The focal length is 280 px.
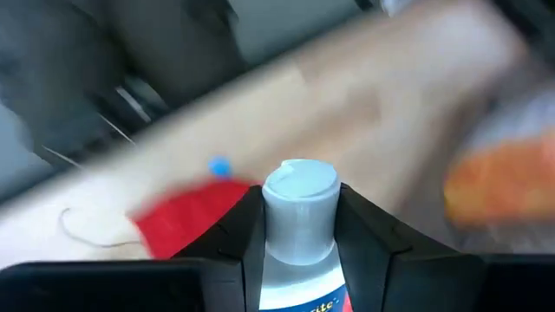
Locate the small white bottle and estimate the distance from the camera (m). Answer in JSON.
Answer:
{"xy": [298, 227], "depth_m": 0.091}

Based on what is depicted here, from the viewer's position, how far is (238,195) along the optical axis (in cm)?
23.5

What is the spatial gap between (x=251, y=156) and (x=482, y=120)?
22.2 cm

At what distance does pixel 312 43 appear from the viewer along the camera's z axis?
0.282m

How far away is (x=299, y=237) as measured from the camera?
0.093 meters

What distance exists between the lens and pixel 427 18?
30.0 centimetres

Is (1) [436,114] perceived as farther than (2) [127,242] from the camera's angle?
Yes

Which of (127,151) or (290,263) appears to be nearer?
(290,263)

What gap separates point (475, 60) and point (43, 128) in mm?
386

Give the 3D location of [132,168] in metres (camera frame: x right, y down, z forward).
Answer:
(-0.120, 0.012, 0.235)

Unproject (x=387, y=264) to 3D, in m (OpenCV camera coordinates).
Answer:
(0.024, 0.024, 0.061)

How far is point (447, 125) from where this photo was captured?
267 mm

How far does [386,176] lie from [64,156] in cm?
25.3

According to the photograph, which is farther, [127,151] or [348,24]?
[348,24]

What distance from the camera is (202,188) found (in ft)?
0.767

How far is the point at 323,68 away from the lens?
27.5cm

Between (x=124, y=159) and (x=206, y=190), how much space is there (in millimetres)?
75

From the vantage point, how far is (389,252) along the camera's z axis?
6.0 centimetres
